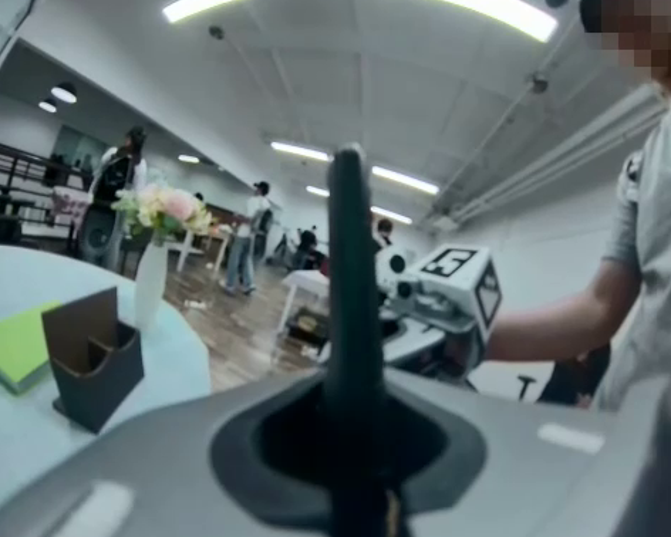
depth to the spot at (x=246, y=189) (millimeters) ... 5376
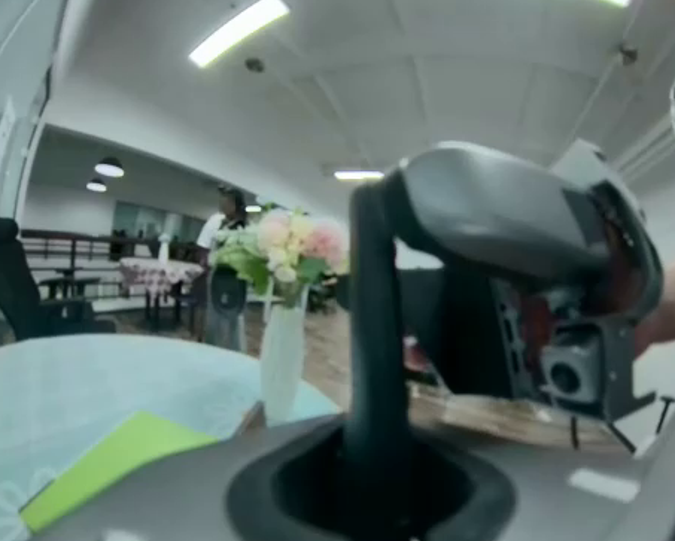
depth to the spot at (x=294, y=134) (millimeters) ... 4356
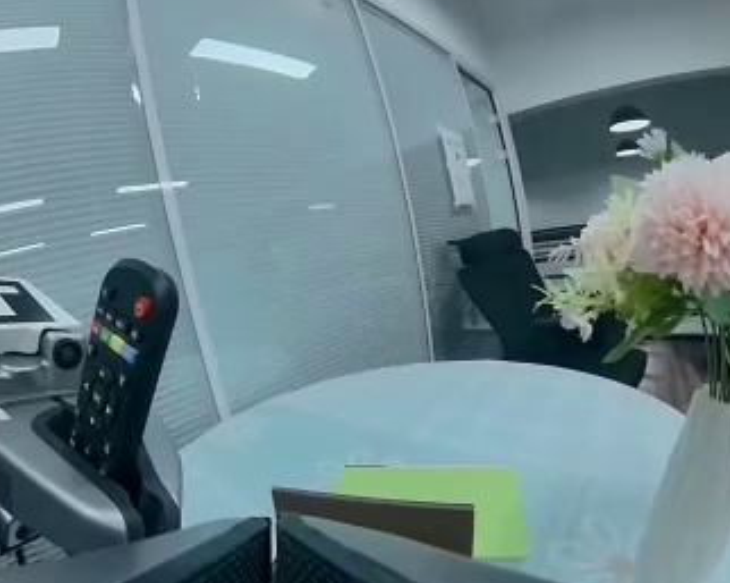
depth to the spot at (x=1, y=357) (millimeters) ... 109
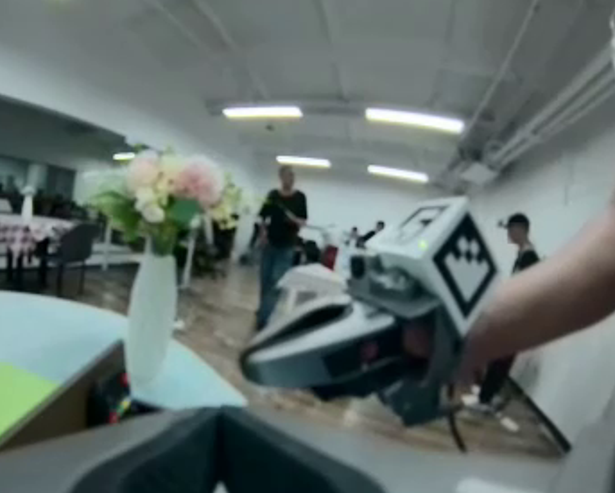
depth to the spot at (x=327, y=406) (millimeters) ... 1659
